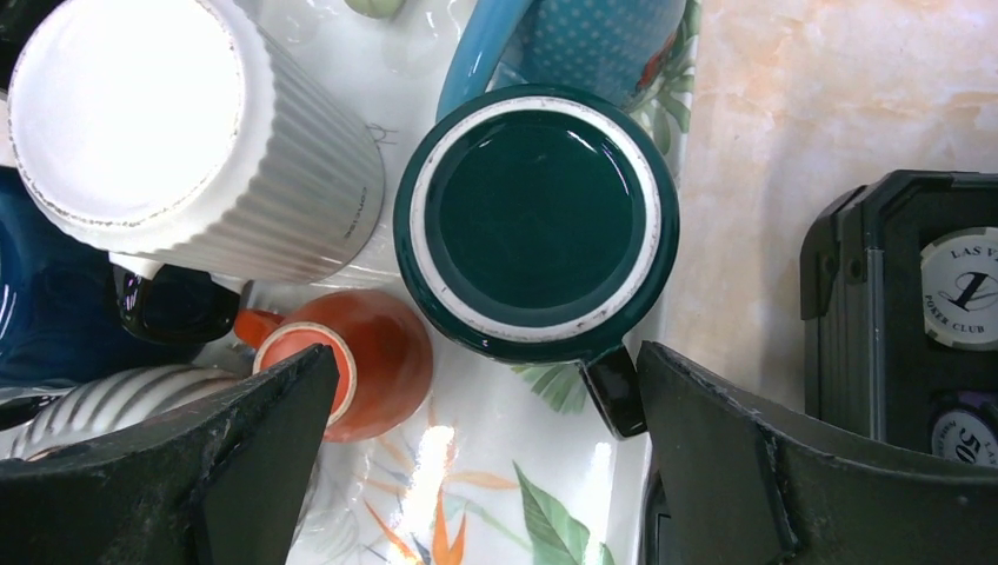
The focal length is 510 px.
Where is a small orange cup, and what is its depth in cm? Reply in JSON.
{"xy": [361, 323], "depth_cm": 19.1}
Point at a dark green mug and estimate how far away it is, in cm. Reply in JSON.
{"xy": [538, 206], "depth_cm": 14.1}
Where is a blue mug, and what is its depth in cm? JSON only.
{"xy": [591, 46], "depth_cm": 16.8}
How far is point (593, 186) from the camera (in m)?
0.140
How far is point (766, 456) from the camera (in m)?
0.080
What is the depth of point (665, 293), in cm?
21.3
